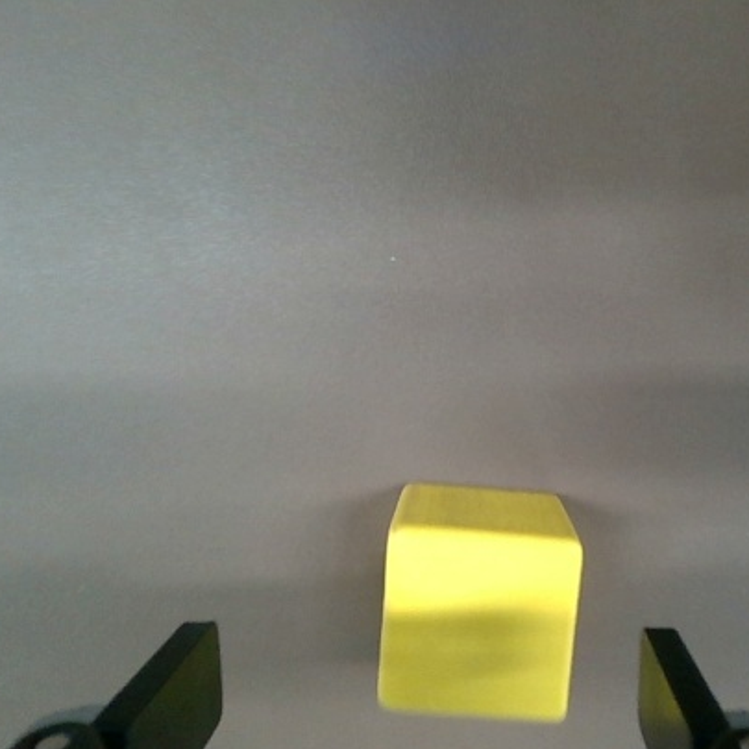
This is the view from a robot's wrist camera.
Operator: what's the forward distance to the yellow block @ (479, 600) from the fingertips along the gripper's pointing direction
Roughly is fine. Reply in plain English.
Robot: Approx. 2 cm.
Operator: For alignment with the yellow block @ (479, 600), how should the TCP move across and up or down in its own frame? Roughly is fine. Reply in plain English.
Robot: You'd go 1 cm to the right and 0 cm up.
